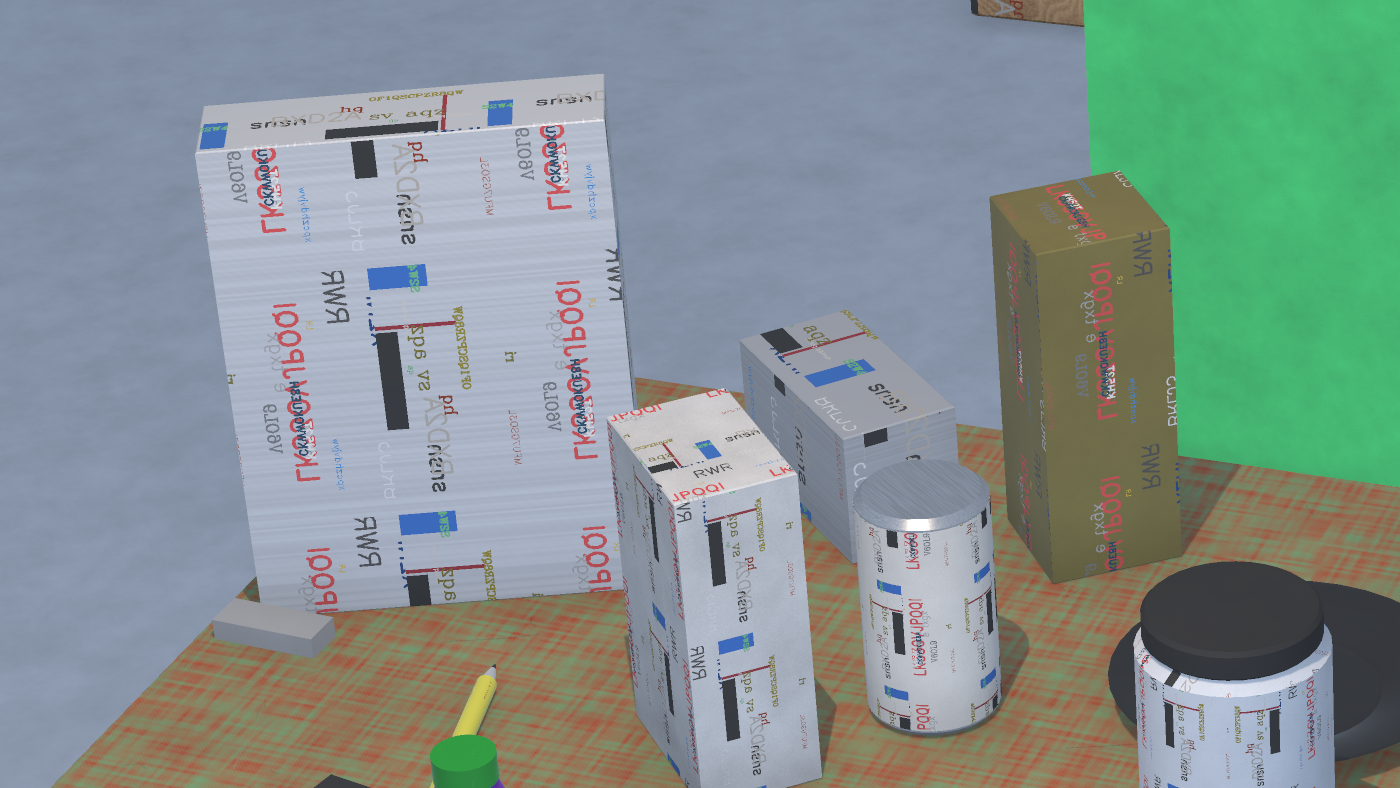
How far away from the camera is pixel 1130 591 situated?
7.831 ft

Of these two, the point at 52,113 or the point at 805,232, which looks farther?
the point at 52,113

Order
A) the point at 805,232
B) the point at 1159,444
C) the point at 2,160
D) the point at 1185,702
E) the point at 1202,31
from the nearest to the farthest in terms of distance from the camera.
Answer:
1. the point at 1185,702
2. the point at 1159,444
3. the point at 1202,31
4. the point at 805,232
5. the point at 2,160

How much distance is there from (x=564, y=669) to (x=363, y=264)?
0.228 metres

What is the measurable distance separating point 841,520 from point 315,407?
0.919 feet

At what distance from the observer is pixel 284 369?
2362mm

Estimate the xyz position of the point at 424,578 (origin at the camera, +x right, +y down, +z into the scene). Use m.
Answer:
(-0.142, 0.095, 2.422)

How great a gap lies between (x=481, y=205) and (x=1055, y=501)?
32.9 cm

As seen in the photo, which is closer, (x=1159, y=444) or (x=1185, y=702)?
(x=1185, y=702)

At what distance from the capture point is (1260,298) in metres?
3.725

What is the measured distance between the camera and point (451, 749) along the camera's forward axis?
2.096m

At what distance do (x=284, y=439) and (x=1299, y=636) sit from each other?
22.79 inches

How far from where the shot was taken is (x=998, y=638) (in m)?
2.288

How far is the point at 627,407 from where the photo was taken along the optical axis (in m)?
2.376

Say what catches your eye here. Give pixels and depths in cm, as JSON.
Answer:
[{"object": "box", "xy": [715, 593], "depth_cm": 219.0}]

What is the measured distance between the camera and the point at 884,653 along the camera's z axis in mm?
2267

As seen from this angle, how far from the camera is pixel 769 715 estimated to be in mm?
2231

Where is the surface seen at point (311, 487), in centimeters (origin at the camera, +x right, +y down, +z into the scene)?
(-19.9, 4.8, 239.5)
